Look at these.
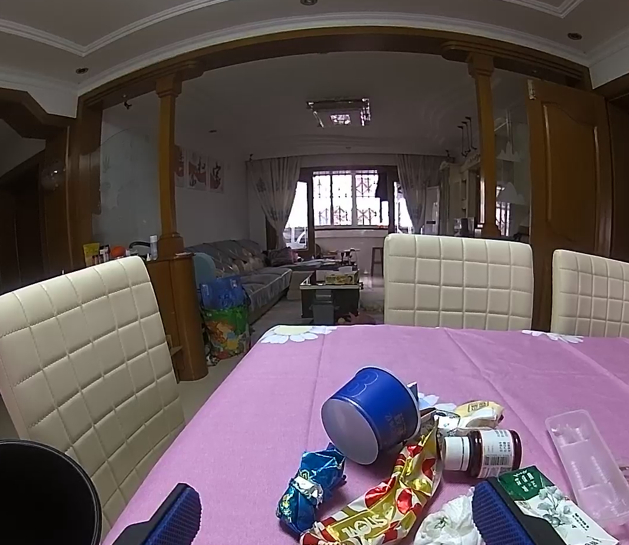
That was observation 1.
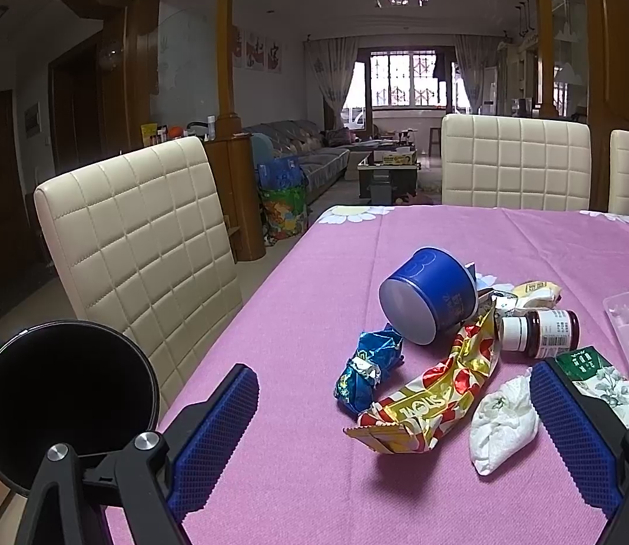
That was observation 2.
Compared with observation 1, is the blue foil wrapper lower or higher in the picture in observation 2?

higher

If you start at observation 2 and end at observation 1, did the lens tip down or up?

up

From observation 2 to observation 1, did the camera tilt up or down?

up

